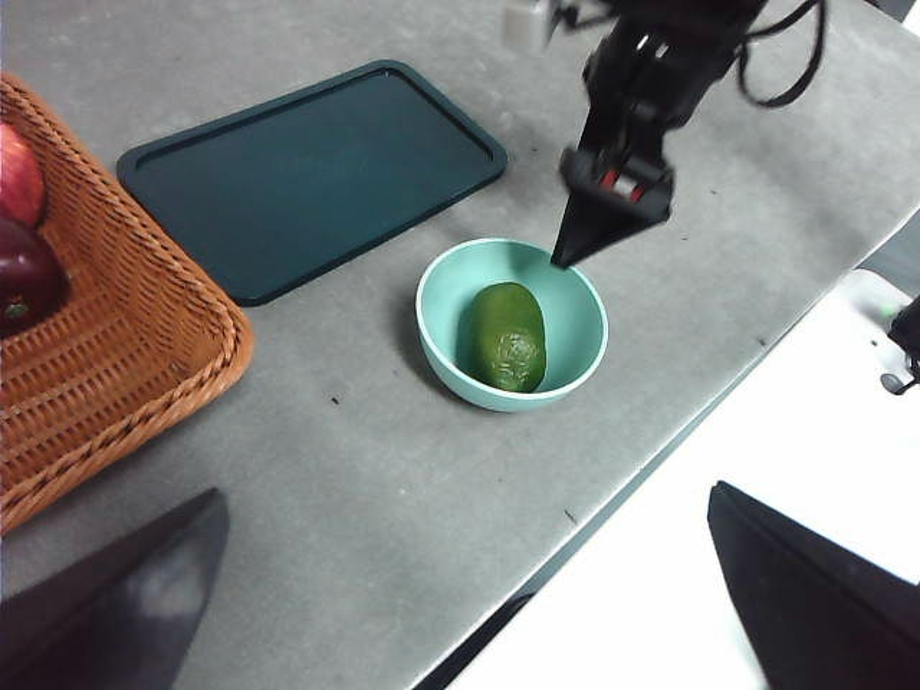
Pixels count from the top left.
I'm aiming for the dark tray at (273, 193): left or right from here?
left

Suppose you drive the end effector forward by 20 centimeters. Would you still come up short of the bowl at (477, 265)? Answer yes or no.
Yes.

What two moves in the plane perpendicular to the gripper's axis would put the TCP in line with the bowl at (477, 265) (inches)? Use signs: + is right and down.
(0.1, 1.2)

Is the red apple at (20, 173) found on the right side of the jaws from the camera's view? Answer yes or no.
No.

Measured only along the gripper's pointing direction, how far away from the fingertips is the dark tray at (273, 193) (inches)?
15.3

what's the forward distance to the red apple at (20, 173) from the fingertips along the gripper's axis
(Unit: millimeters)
286

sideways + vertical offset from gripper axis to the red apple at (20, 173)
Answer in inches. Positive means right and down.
(-10.3, -1.3)

